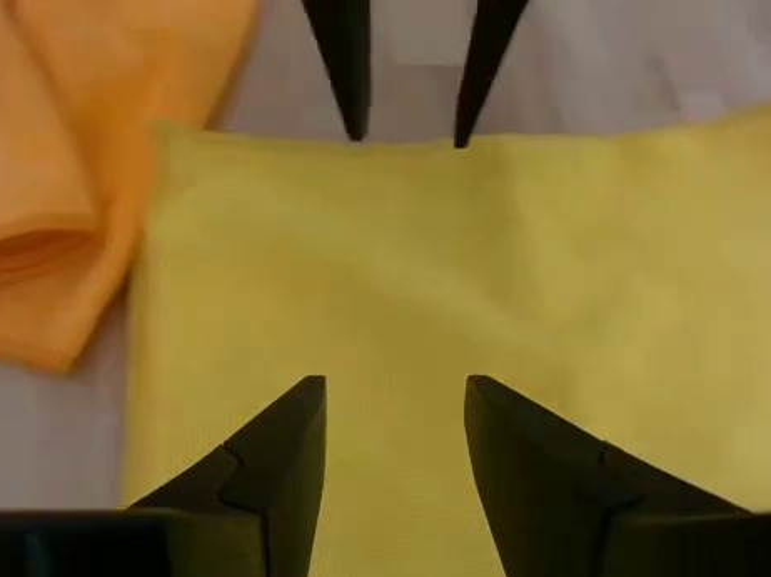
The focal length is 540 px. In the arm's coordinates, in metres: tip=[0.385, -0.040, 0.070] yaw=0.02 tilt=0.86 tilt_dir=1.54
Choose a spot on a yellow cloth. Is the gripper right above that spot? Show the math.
Yellow cloth: pixel (645, 272)
Where the gripper would land: (373, 474)
Error right in the picture ≈ 0.113 m
Error up in the picture ≈ 0.081 m
Picture right, in the arm's axes = (cos(yaw), sin(yaw)) = (cos(0.02), sin(0.02)) = (1.000, 0.020)
Picture up, in the arm's axes = (-sin(yaw), cos(yaw)) = (-0.020, 1.000)
Move = error right × picture right + error up × picture up = 0.113 × (1.000, 0.020) + 0.081 × (-0.020, 1.000) = (0.111, 0.083) m
New position = tip + move = (0.385, -0.040) + (0.111, 0.083) = (0.496, 0.043) m
Length of the move = √(0.111² + 0.083²) = 0.139 m
Lined up (within 0.02 m)? 0.139 ≥ 0.02, so no
